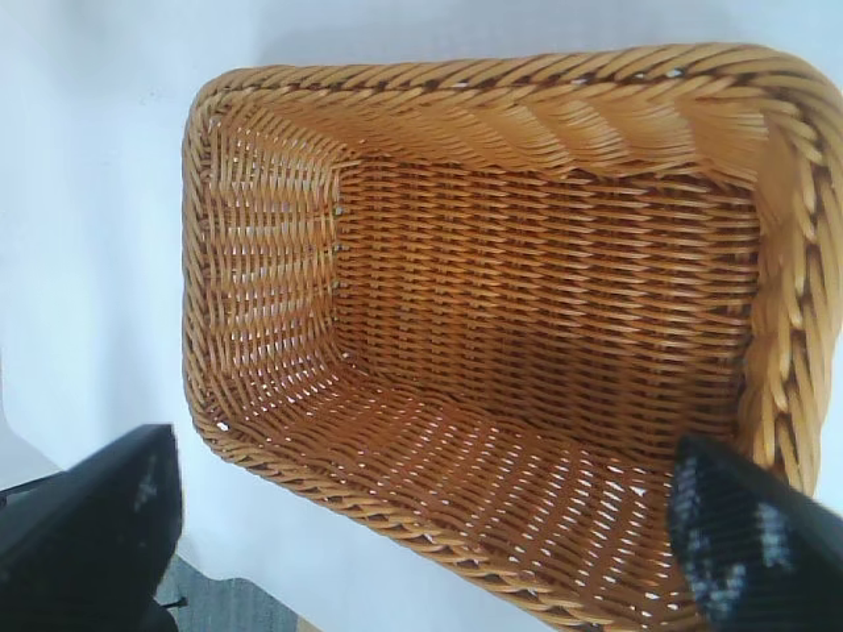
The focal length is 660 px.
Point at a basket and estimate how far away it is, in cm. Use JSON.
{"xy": [199, 263], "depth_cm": 33.6}
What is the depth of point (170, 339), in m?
0.535
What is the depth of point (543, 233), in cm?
30.2
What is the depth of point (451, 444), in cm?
32.0
